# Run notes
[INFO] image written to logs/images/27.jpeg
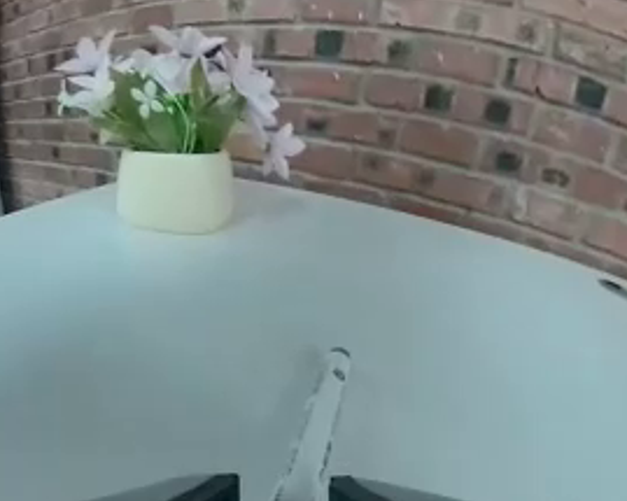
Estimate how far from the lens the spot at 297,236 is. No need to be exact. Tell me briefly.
About 0.39 m.

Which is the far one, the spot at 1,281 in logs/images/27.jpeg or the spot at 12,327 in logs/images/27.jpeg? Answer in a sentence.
The more distant is the spot at 1,281 in logs/images/27.jpeg.

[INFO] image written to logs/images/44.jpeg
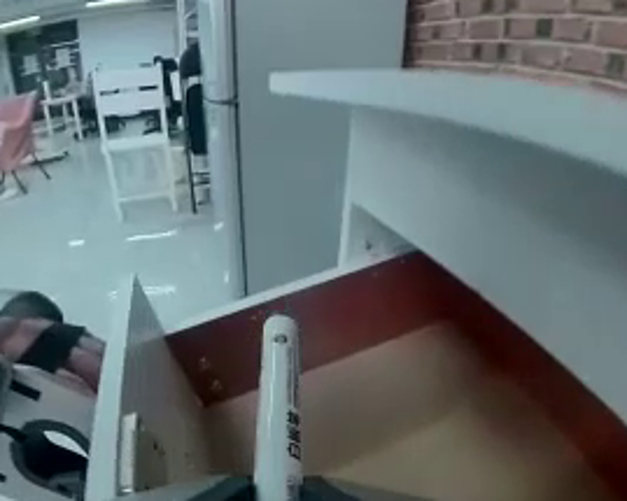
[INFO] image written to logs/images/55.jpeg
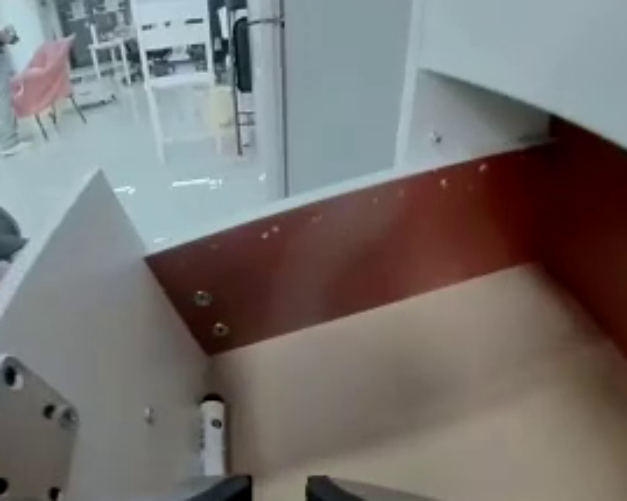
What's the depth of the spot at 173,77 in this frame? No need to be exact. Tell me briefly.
Close to 1.96 m.

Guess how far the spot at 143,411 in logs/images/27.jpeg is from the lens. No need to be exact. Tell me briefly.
About 0.15 m from the camera.

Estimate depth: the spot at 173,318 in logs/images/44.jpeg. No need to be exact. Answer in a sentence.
Its depth is about 1.18 m.

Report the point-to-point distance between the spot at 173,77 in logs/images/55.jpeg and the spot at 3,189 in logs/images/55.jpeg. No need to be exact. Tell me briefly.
roughly 1.37 m

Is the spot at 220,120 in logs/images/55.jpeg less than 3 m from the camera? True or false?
True

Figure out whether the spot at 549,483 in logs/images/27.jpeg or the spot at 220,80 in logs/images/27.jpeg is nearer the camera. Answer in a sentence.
The closer one is the spot at 549,483 in logs/images/27.jpeg.

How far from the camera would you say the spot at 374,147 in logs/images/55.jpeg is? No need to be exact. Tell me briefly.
1.07 m or so.

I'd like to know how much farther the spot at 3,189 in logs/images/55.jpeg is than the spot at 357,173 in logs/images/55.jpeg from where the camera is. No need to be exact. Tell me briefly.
Something like 0.79 m.

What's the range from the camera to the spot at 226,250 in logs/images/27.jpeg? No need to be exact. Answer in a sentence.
The spot at 226,250 in logs/images/27.jpeg sits about 0.33 m away.

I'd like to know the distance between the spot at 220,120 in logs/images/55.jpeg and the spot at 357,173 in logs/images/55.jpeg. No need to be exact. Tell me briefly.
Straight line: 1.43 m.

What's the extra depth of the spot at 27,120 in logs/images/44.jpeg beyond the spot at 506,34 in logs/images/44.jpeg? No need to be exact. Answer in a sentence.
Depth difference is 1.92 m.

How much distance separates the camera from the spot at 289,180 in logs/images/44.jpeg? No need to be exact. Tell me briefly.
1.10 m.

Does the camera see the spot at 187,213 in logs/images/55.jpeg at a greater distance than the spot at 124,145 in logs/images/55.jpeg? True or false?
False

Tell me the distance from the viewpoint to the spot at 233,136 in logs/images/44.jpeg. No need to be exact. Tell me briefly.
Looks like 0.99 m.

